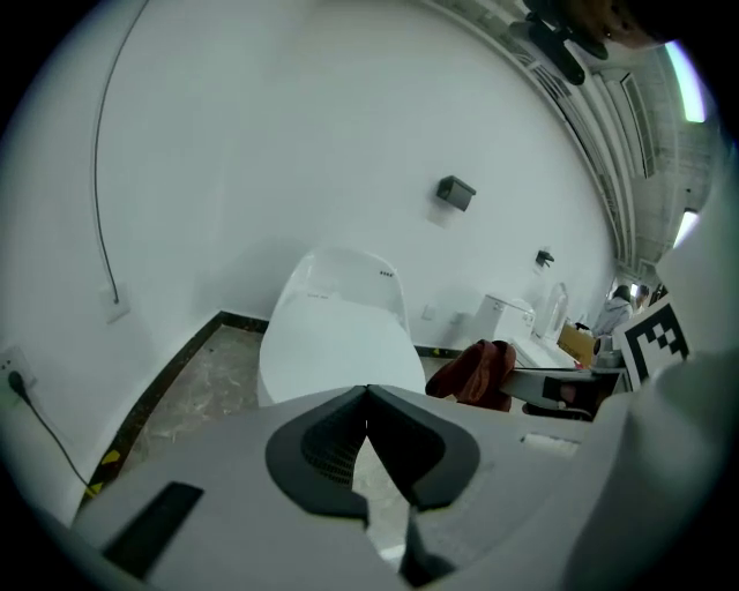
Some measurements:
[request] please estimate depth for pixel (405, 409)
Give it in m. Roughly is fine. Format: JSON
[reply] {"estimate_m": 0.07}
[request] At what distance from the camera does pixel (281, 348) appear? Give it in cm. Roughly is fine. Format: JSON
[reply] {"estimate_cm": 31}
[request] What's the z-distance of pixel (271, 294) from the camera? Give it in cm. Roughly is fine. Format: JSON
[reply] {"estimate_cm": 86}
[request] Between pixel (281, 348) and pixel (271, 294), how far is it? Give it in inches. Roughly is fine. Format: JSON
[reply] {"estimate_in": 26}
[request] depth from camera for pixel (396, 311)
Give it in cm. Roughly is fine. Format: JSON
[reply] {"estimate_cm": 60}
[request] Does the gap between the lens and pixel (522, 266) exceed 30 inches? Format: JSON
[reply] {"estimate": true}
